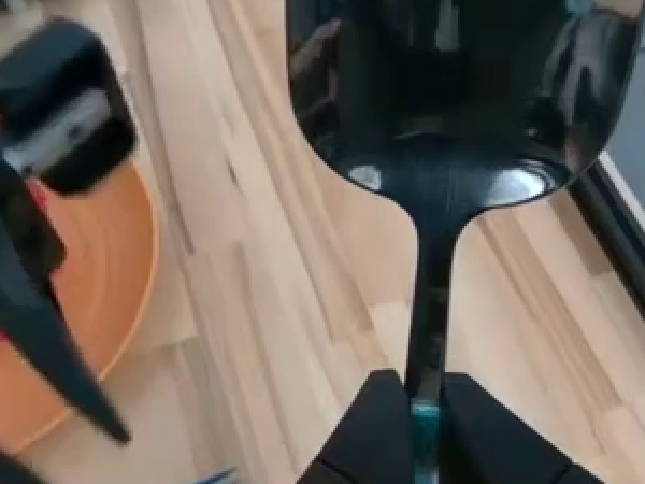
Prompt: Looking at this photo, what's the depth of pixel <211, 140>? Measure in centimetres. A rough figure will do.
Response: Roughly 47 centimetres.

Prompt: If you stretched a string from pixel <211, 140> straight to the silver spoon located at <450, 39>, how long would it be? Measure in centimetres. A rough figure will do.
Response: Roughly 39 centimetres.

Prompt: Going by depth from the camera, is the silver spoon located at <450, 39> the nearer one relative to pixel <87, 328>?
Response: Yes.

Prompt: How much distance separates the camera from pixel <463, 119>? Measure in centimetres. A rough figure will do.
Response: Roughly 10 centimetres.

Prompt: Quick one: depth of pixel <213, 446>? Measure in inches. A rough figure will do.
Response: Roughly 15 inches.

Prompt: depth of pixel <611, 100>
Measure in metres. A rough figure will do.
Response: Roughly 0.10 metres.

